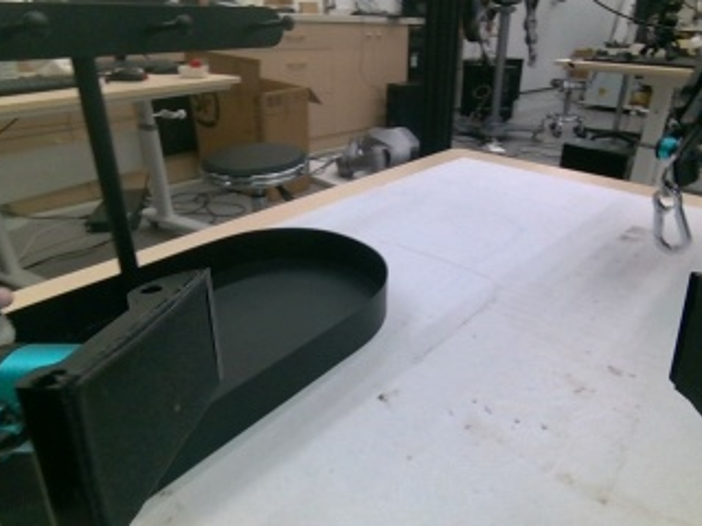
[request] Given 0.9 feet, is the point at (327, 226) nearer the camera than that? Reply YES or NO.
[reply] NO
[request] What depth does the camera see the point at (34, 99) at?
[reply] about 4.0 feet
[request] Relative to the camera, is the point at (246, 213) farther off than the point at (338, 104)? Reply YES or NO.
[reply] NO
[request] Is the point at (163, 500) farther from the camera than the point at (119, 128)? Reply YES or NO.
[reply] NO
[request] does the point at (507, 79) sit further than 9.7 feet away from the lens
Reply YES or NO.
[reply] YES
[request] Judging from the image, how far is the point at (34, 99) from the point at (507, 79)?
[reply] about 11.7 feet
